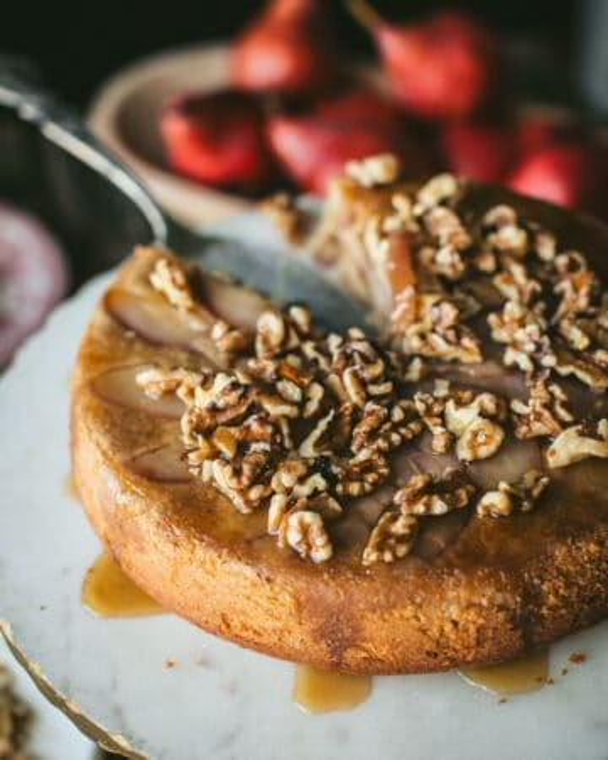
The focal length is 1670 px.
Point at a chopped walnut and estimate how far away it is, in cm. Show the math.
Pixel: (434, 494)
Opposite edges: (394, 502), (473, 487)
Size in the image = √((473 - 394)² + (502 - 487)²) = 80 px
Actual size ≈ 2.8 cm
Distance from the camera = focal length · actual size / size in the image = 1670 · 2.8 / 80 = 58.5 cm
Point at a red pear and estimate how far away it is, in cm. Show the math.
Pixel: (335, 147)
Opposite edges: (272, 147), (419, 147)
Size in the image = 419 - 272 = 147 px
Actual size ≈ 7.6 cm
Distance from the camera = focal length · actual size / size in the image = 1670 · 7.6 / 147 = 86.3 cm
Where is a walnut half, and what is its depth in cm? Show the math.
Pixel: (390, 539)
Opposite edges: (365, 564), (412, 517)
Size in the image = √((412 - 365)² + (564 - 517)²) = 66 px
Actual size ≈ 2.3 cm
Distance from the camera = focal length · actual size / size in the image = 1670 · 2.3 / 66 = 58.2 cm
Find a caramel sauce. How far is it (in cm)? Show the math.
Pixel: (510, 674)
Opposite edges: (465, 679), (548, 669)
Size in the image = √((548 - 465)² + (679 - 669)²) = 84 px
Actual size ≈ 2.9 cm
Distance from the camera = focal length · actual size / size in the image = 1670 · 2.9 / 84 = 57.7 cm
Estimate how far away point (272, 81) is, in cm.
93.8
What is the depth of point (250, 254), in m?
0.752
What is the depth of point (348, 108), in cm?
90.0
